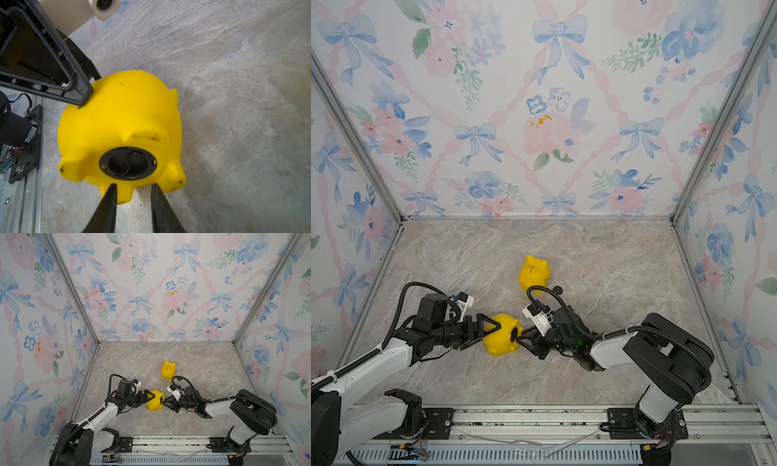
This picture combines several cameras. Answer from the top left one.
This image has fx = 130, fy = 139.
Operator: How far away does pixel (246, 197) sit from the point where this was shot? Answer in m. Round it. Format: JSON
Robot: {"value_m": 0.12}
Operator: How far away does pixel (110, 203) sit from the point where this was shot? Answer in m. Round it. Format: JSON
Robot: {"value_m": 0.07}
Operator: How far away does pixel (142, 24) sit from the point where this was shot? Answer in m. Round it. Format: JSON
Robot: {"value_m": 0.35}
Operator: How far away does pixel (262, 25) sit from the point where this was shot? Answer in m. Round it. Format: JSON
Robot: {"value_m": 0.20}
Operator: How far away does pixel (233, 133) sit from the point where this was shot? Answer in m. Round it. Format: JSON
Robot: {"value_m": 0.15}
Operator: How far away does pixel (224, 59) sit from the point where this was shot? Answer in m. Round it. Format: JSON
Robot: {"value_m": 0.20}
